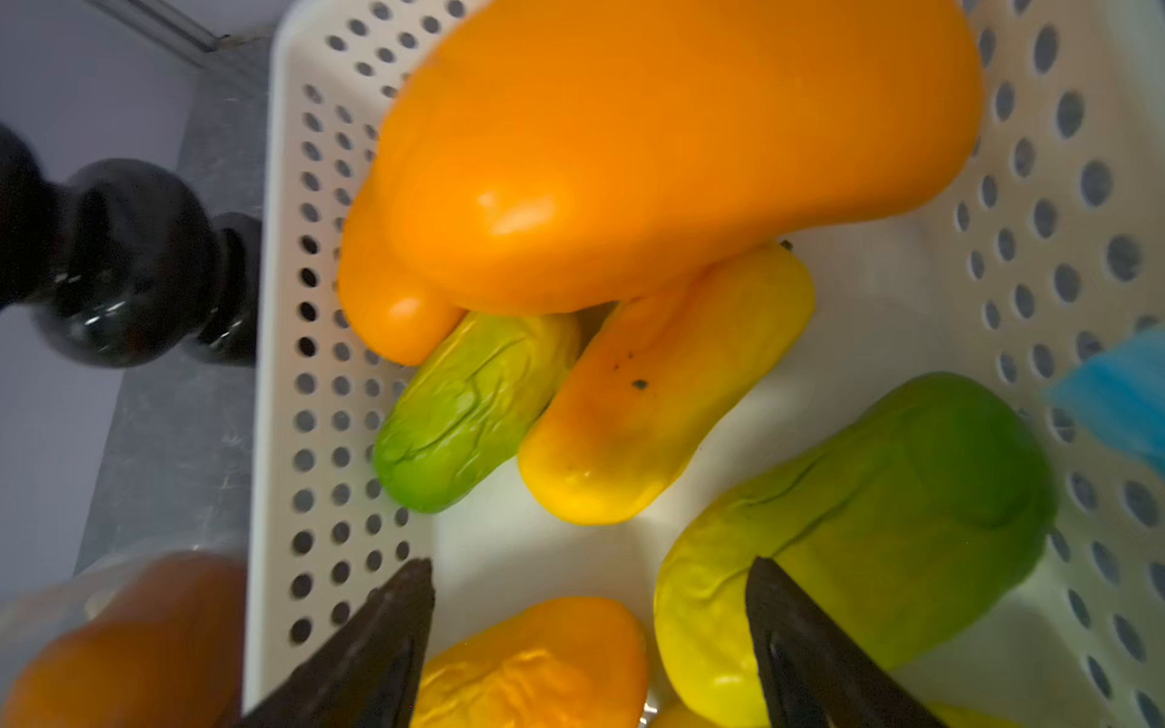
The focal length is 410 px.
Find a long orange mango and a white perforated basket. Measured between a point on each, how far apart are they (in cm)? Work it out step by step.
Long orange mango: pixel (685, 344), depth ~ 12.6 cm
White perforated basket: pixel (992, 286), depth ~ 12.0 cm
Difference in the image plane ~ 9.0 cm
Depth difference = 12.6 - 12.0 = 0.6 cm
Distance = sqrt(difference in the image plane**2 + depth difference**2) = sqrt(9.0**2 + 0.6**2) = 9.0 cm
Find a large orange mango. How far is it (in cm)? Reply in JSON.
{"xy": [608, 140], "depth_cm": 8.1}
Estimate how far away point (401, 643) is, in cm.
8.2
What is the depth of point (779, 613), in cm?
8.0
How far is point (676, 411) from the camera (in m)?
0.125
